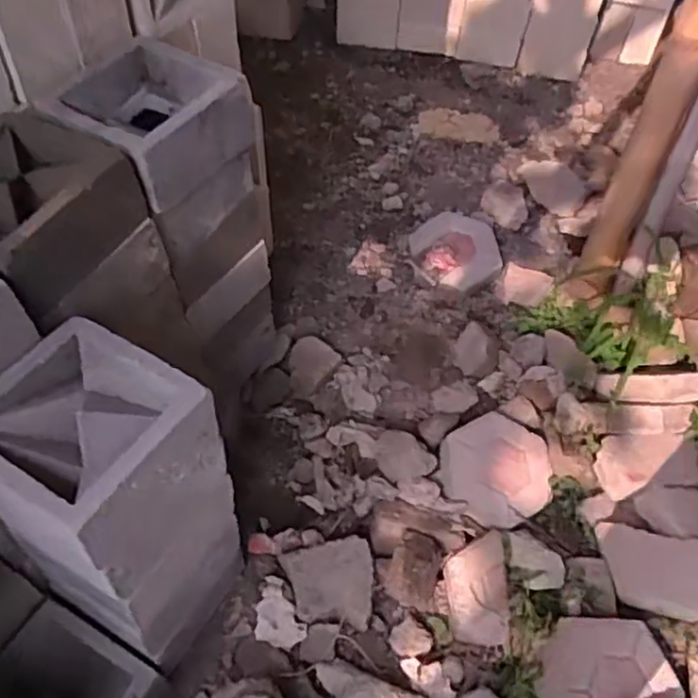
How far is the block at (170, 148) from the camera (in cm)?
90.0
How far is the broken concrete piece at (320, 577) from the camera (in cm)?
111.8
